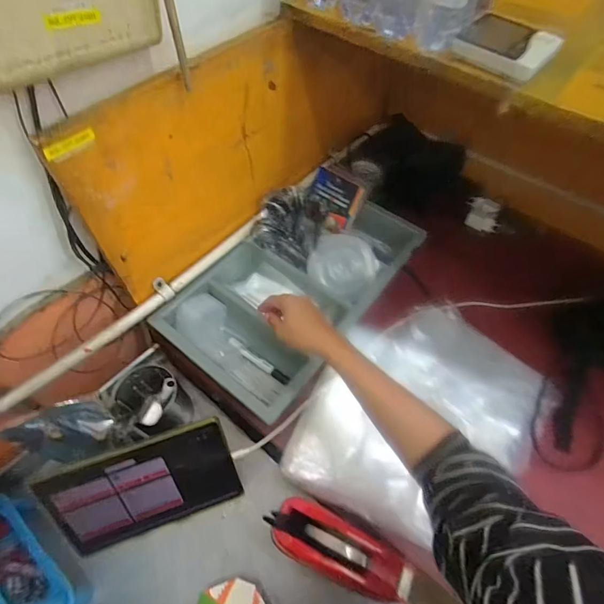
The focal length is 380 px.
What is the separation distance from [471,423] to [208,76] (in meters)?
0.65

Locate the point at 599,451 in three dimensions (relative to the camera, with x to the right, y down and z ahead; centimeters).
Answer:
(51.0, 25.6, 64.9)

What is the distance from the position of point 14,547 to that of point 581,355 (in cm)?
100.2

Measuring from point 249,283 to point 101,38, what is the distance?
450mm

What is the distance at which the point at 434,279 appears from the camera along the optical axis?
45.60 inches

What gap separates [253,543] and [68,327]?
0.44 metres

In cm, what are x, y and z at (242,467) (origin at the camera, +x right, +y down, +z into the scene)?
(-9.7, 27.4, 62.5)

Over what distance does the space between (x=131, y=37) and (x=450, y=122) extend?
3.745ft

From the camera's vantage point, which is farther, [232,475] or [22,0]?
[232,475]

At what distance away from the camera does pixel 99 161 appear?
0.45 m

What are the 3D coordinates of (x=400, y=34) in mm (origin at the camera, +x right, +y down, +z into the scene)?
(128, -350, 495)

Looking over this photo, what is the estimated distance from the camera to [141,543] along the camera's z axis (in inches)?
23.02

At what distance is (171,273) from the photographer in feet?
2.22

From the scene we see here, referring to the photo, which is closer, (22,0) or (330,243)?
(22,0)

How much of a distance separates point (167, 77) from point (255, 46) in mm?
157

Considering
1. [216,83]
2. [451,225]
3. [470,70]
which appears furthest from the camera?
[451,225]

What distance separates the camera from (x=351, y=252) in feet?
2.44

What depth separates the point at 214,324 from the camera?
2.285 feet

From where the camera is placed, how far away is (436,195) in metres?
1.07

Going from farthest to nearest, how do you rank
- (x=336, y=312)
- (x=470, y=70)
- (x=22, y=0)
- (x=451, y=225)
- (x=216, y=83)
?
(x=451, y=225), (x=336, y=312), (x=216, y=83), (x=470, y=70), (x=22, y=0)

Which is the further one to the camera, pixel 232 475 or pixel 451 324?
pixel 451 324

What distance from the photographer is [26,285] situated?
503 millimetres

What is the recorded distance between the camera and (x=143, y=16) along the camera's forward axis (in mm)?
406
